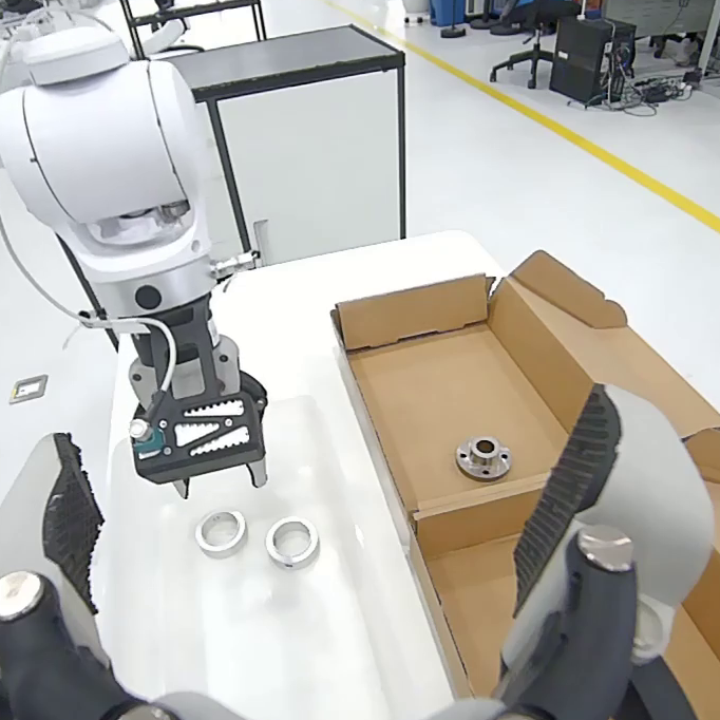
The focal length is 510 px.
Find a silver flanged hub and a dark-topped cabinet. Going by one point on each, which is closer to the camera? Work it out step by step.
Silver flanged hub: pixel (484, 454), depth: about 51.6 cm
Dark-topped cabinet: pixel (313, 67), depth: about 92.6 cm
Depths: 51.6 < 92.6
Answer: silver flanged hub
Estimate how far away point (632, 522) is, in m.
0.081
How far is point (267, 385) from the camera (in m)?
0.651
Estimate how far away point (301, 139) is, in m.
1.002
